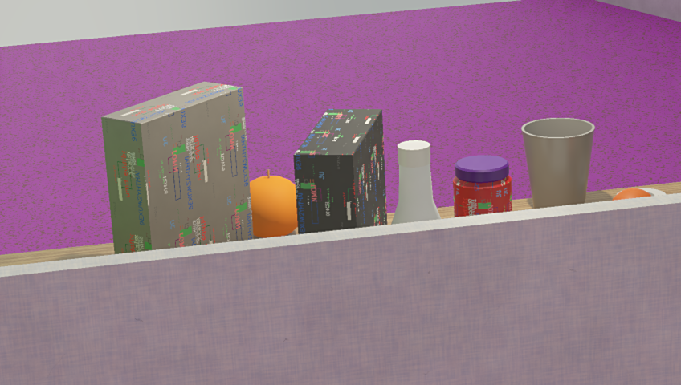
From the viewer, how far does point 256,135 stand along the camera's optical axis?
4.898 metres

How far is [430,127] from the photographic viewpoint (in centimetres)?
489.2

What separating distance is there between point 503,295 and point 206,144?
0.732m

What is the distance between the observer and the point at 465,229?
1209 mm

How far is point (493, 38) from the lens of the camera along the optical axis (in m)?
5.878

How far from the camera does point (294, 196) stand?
205.1 centimetres

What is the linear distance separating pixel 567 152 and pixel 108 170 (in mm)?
555

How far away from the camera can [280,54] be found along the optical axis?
5.815m

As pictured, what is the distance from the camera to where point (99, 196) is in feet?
14.556

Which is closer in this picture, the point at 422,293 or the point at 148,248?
the point at 422,293

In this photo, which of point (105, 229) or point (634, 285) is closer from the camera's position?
point (634, 285)

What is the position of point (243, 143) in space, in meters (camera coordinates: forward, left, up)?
(1.951, 0.108, 0.055)

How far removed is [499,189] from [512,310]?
0.687 metres

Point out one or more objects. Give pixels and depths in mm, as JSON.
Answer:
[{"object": "box", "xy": [179, 170], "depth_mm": 1872}]

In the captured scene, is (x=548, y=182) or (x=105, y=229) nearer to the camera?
(x=548, y=182)

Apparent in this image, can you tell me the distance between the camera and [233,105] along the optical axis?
6.322ft

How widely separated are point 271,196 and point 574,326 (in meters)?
0.835

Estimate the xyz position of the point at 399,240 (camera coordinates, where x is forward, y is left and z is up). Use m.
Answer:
(1.202, -0.041, -0.033)
